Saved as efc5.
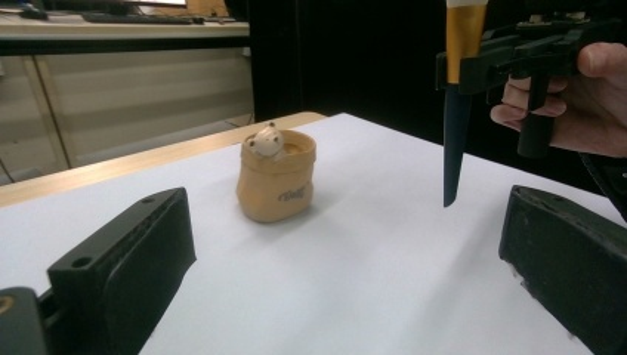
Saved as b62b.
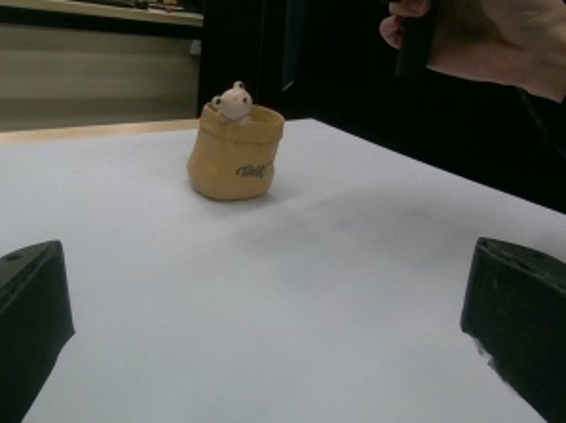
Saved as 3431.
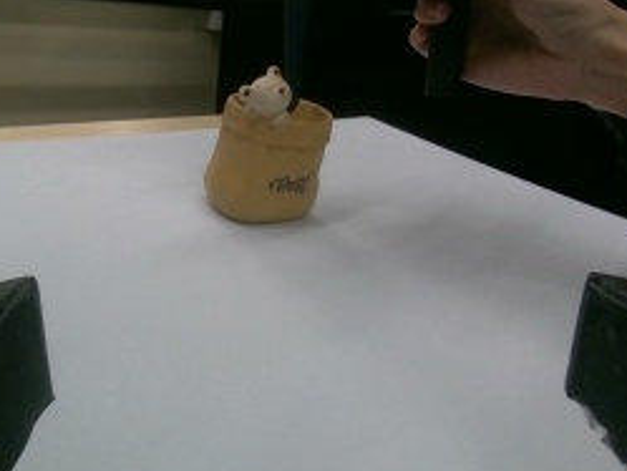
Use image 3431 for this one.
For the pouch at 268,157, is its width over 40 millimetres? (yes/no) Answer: yes
